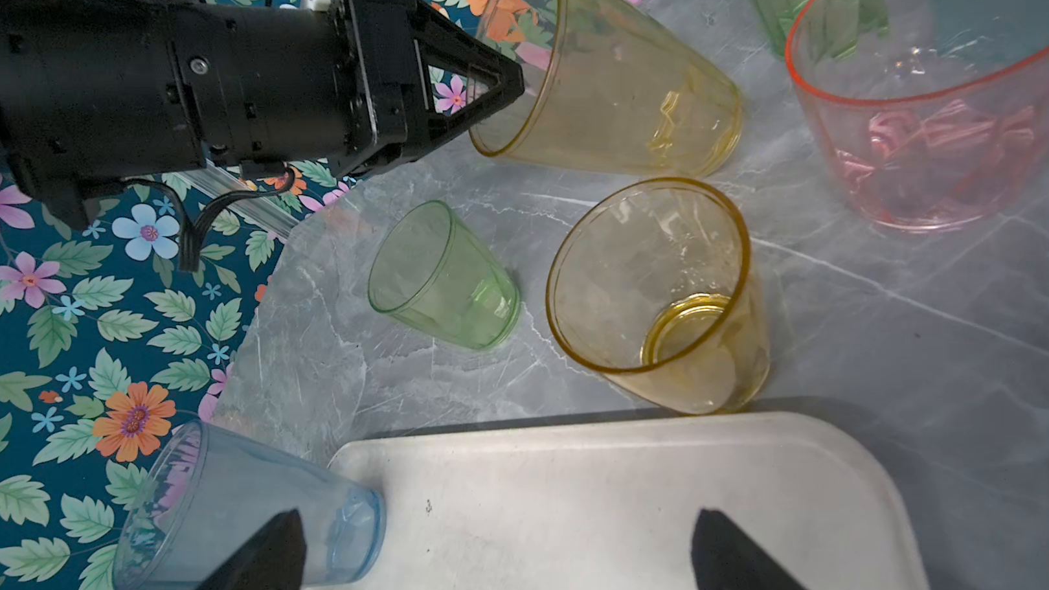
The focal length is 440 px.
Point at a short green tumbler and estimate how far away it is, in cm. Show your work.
Location: (438, 282)
Endpoints: (405, 323), (485, 247)
Size in pixels = √((485 - 405)² + (323 - 247)²) = 110 px
Real size ≈ 7.2 cm
Distance from the camera = focal length · real size / size in pixels = 440 · 7.2 / 110 = 28.8 cm
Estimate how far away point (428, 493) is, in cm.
30.8
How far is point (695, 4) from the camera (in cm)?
36.9
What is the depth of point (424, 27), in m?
0.191
